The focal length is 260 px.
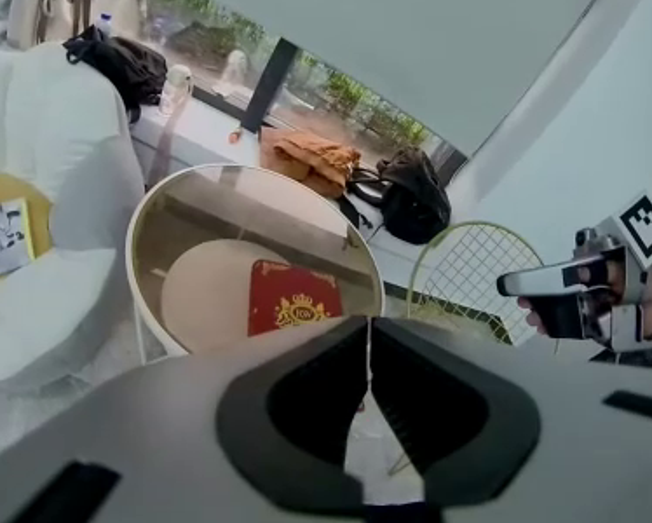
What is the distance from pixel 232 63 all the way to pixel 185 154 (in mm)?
644

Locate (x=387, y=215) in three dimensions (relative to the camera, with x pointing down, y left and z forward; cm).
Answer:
(-17.7, -24.0, 99.5)

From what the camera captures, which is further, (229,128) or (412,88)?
(229,128)

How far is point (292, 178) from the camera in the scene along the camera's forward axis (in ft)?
2.932

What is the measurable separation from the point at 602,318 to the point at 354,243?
0.668 meters

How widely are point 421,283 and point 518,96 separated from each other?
0.984m

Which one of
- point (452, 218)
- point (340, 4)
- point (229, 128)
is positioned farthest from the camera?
point (452, 218)

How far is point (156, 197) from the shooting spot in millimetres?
546

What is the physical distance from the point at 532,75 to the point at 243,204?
1253 mm

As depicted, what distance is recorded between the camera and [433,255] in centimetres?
113.5

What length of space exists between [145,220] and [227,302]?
327mm

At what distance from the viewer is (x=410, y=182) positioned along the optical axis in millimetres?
838

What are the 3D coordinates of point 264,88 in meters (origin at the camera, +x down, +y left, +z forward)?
(-0.644, 0.260, 0.858)

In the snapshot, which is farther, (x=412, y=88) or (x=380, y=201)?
(x=380, y=201)

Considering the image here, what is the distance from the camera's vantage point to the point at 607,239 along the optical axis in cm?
18.5

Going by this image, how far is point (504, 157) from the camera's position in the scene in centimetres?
84.6

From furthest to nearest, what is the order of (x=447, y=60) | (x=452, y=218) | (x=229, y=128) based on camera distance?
(x=452, y=218) > (x=229, y=128) > (x=447, y=60)

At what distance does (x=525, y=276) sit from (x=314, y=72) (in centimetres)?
117.9

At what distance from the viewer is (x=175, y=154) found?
817mm

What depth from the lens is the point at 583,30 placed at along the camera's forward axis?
1.593 feet

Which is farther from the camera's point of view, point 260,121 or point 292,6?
point 260,121

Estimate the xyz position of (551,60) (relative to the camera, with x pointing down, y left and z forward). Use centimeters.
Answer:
(-79.1, -93.1, 62.3)

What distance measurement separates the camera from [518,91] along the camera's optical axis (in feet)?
2.437
